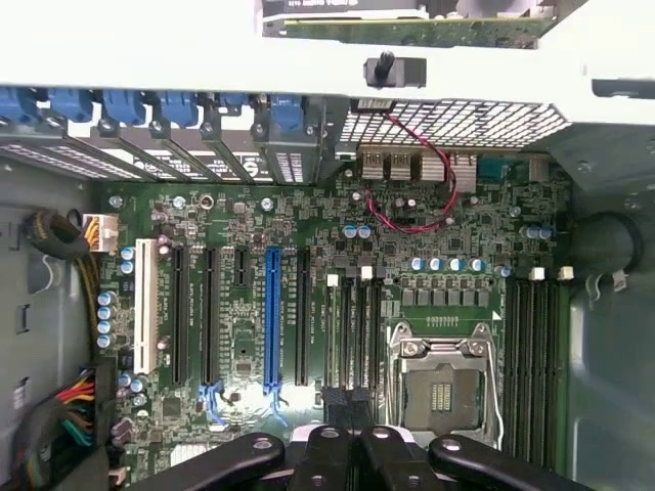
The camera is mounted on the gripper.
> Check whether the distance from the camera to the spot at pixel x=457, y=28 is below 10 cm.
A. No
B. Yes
A
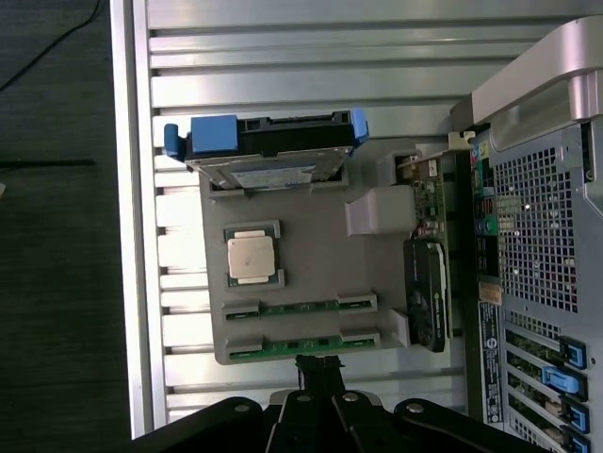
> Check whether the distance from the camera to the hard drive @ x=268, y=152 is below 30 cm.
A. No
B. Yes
B
